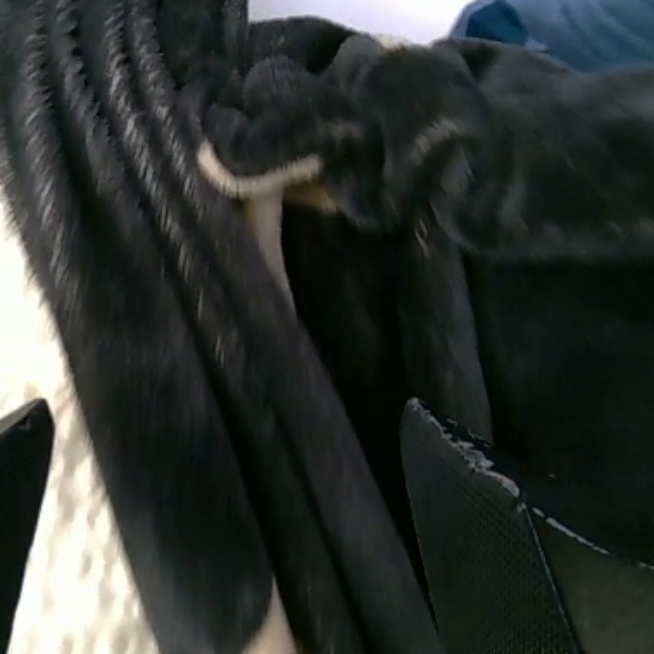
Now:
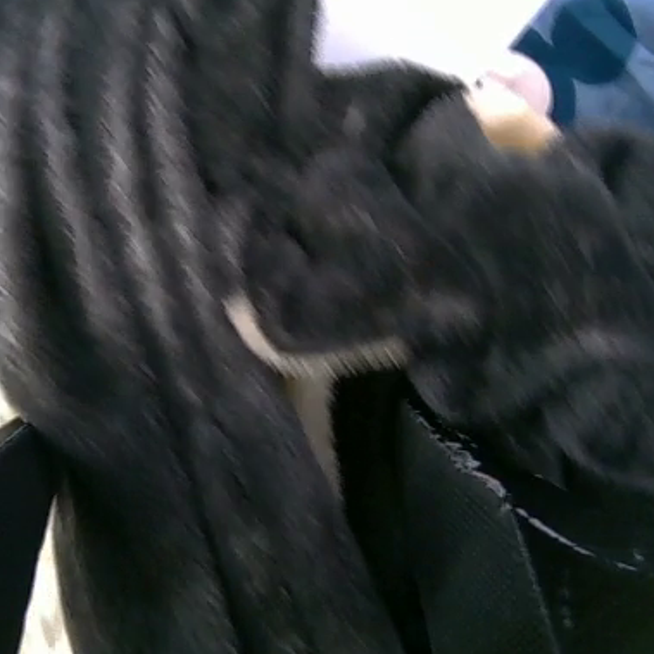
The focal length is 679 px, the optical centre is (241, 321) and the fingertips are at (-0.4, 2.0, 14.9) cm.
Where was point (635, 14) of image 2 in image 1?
[522, 15]
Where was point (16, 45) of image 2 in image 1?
[41, 14]
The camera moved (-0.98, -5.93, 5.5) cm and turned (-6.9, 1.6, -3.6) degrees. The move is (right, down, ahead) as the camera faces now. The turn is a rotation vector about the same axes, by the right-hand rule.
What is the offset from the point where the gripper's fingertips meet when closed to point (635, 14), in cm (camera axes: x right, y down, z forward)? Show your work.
Match in image 1: (522, 15)
Lens distortion: small
Without the rotation = (522, 15) rotated by (6.9, -1.6, 3.6) degrees = (539, -66)
Parallax in x = 539 - 635 = -96 px
Pixels from centre = 539 - 241 = 298 px
Depth = (focal length × move right - pixels from centre × move ahead) / parallax = (679 × (-0.98) - 298 × 5.5) / (-96) = (-665.42 - 1639) / (-96) = -2304.42 / (-96) = 24.0 cm
Right of the camera ≈ 14.2 cm
Down from the camera ≈ -11.0 cm
Offset = (right, down, depth) - fingertips = (14.2, -11.0, 24.0) - (-0.4, 2.0, 14.9) = (14.6, -13.0, 9.1) cm
Is that point where the fingertips would close? no
